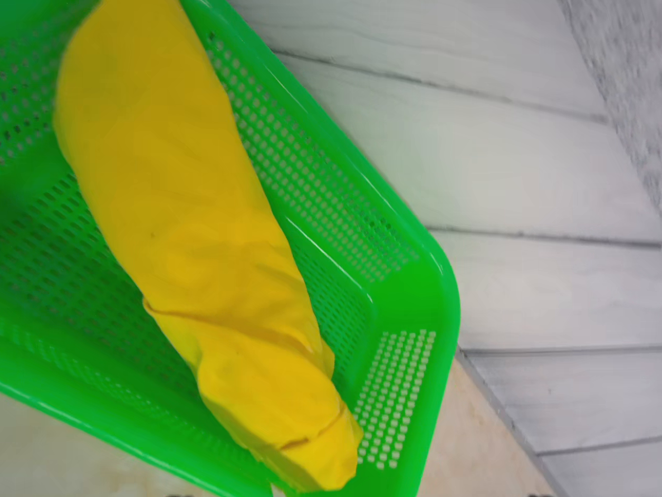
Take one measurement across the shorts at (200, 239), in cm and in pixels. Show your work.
Real size ≈ 10.5 cm
Edges: (128, 274), (270, 207)
Size in the image = √((270 − 128)² + (274 − 207)²) = 157 px
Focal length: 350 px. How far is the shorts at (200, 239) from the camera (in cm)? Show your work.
Depth = focal length × real size ÷ size in the image = 350 × 10.5 ÷ 157 = 23.4 cm
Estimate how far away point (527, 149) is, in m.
0.291
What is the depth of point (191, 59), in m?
0.230
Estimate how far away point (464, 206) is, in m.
0.344
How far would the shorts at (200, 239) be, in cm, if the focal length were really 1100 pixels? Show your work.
Depth = focal length × real size ÷ size in the image = 1100 × 10.5 ÷ 157 = 73.6 cm
